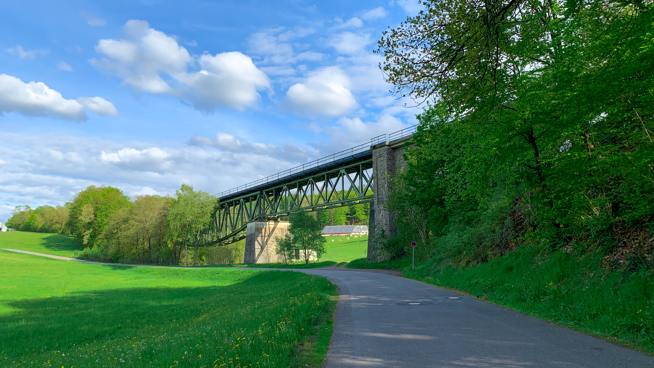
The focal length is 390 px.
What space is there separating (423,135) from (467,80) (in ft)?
60.5

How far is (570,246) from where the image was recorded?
10.8 meters

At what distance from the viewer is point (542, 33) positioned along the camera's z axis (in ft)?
32.0

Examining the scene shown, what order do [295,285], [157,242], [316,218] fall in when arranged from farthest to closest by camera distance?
1. [157,242]
2. [316,218]
3. [295,285]

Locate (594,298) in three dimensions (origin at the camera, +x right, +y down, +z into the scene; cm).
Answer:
(535, 228, 769)

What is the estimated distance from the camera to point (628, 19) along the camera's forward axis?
722cm

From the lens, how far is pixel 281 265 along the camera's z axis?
4672 centimetres

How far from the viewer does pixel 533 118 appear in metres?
9.62

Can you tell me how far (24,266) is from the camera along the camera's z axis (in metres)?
45.9

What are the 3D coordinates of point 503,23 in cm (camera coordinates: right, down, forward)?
(335, -304, 732)

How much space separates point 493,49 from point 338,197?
3105 cm

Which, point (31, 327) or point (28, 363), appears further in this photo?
point (31, 327)

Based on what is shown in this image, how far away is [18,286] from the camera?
29.5 meters

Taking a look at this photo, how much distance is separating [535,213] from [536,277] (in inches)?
143

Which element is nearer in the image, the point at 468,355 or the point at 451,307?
the point at 468,355

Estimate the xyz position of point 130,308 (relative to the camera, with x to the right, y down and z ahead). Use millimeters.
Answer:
(-9060, 5761, 17812)

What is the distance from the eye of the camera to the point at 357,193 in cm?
3916

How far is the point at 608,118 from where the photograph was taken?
882 centimetres

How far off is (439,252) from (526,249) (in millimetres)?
8960

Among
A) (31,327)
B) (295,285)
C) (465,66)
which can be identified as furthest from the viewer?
(295,285)

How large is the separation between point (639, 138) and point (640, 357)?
463cm

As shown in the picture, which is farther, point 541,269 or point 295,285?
point 295,285

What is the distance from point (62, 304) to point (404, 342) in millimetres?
20590
